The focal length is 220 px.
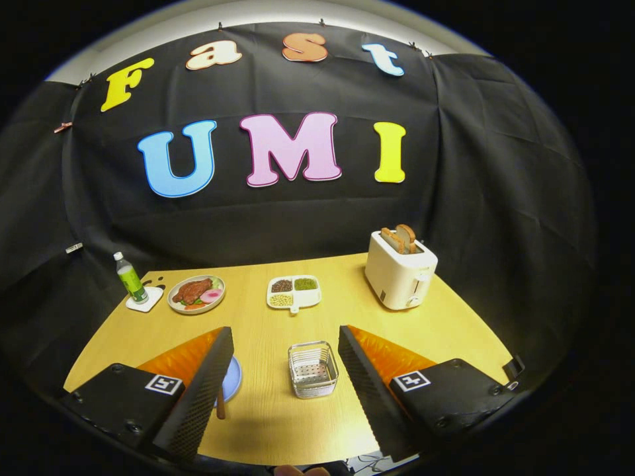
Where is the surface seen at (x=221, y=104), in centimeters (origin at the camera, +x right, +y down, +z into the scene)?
(-30.4, -53.8, 55.9)

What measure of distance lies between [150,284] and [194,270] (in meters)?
0.21

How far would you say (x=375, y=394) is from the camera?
6.9cm

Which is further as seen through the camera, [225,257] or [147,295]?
[225,257]

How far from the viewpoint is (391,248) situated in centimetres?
52.2

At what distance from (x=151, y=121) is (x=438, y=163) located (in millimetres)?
1204

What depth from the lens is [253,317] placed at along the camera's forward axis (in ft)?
1.71

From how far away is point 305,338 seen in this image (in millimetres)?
448

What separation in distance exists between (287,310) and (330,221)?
16.45 inches

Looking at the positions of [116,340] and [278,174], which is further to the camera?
[278,174]

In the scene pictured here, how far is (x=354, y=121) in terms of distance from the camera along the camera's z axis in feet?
2.24

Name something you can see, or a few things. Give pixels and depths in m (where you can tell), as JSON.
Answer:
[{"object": "brown handle", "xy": [220, 409]}, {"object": "green bottle", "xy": [129, 277], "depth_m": 0.490}, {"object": "pale blue plate", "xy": [231, 379], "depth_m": 0.314}, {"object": "white toaster", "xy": [399, 271], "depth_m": 0.467}, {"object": "wire cutlery holder", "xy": [312, 369]}, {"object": "wooden table", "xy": [454, 323], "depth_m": 0.433}]

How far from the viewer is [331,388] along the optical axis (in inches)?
10.97

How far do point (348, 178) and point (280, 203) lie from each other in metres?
0.27

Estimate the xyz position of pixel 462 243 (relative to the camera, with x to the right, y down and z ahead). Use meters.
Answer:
(0.682, 0.020, 0.852)

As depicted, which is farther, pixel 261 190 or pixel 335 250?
pixel 335 250

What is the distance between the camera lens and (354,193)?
79.3 cm

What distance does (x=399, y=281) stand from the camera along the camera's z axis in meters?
0.47
